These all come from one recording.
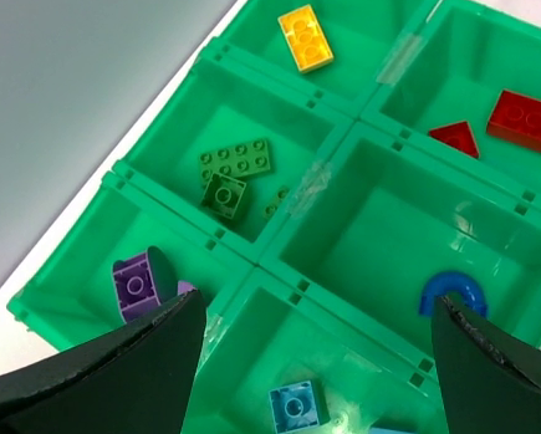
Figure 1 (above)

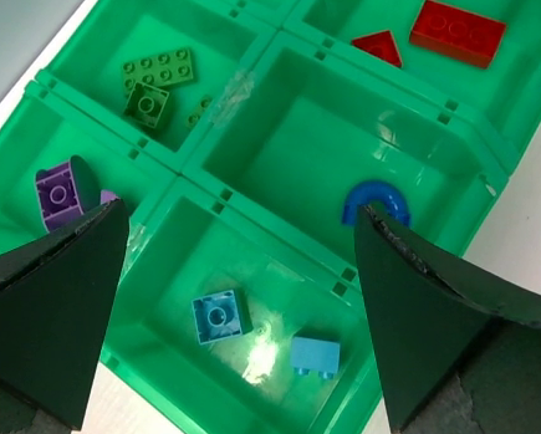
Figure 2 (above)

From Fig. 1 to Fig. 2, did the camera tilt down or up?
down
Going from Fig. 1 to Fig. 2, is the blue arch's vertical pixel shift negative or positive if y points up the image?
positive
